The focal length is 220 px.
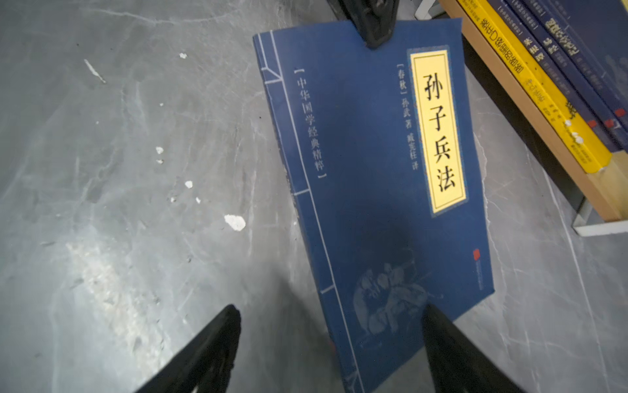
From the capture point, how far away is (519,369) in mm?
178

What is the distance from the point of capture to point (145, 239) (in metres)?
0.125

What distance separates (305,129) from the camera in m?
0.107

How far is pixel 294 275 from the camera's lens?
0.144 metres

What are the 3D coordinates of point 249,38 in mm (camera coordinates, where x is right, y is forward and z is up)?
(-65, 180, 116)

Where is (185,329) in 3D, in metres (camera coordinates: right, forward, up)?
(-0.078, 0.120, -0.072)

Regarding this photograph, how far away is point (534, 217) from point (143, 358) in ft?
1.093

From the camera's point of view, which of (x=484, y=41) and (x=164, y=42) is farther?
(x=484, y=41)

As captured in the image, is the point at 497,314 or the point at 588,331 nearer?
the point at 497,314

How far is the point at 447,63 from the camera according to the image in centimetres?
14.1

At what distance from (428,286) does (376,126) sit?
103 mm

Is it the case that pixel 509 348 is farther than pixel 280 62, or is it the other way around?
pixel 509 348

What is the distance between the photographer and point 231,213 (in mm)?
143

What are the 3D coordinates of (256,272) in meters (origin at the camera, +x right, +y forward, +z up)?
(-0.045, 0.138, -0.049)

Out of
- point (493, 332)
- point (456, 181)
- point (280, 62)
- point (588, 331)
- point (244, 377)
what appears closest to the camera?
point (280, 62)

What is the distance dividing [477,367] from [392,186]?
0.084 m

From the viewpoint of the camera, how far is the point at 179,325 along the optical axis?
4.73 inches

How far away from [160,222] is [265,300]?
0.076m

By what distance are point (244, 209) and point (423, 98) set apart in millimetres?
130

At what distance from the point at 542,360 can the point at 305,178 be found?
25.1 centimetres

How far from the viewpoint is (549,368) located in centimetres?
18.6

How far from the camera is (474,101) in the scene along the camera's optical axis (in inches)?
9.69

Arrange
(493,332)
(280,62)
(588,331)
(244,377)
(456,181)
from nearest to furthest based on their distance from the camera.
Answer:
1. (280,62)
2. (244,377)
3. (456,181)
4. (493,332)
5. (588,331)
